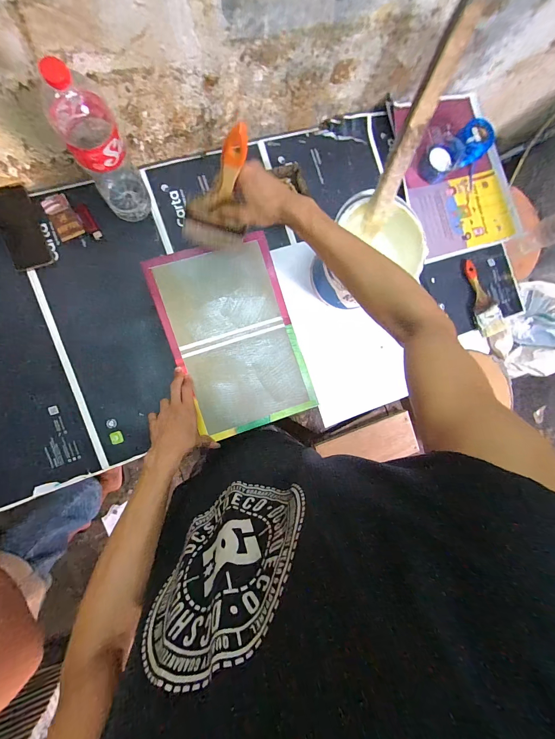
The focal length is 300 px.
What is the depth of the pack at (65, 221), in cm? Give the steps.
Opposite edges: (51, 195), (75, 238)
Real span parallel to the image plane ≈ 10.6 cm
Apparent span = √((75 - 51)² + (238 - 195)²) = 49 px
Distance from the camera = focal length × real span / apparent span = 300 × 10.6 / 49 = 64.9 cm
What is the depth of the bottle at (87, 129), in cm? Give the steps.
Opposite edges: (41, 58), (147, 217)
Real span parallel to the image plane ≈ 33.5 cm
Apparent span = √((147 - 41)² + (217 - 58)²) = 191 px
Distance from the camera = focal length × real span / apparent span = 300 × 33.5 / 191 = 52.6 cm
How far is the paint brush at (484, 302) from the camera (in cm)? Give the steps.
Opposite edges: (465, 261), (497, 335)
Real span parallel to the image plane ≈ 21.4 cm
Apparent span = √((497 - 465)² + (335 - 261)²) = 81 px
Distance from the camera = focal length × real span / apparent span = 300 × 21.4 / 81 = 79.3 cm
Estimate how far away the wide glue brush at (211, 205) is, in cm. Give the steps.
Opposite edges: (235, 124), (232, 246)
Real span parallel to the image plane ≈ 17.8 cm
Apparent span = √((235 - 232)² + (246 - 124)²) = 122 px
Distance from the camera = focal length × real span / apparent span = 300 × 17.8 / 122 = 43.8 cm
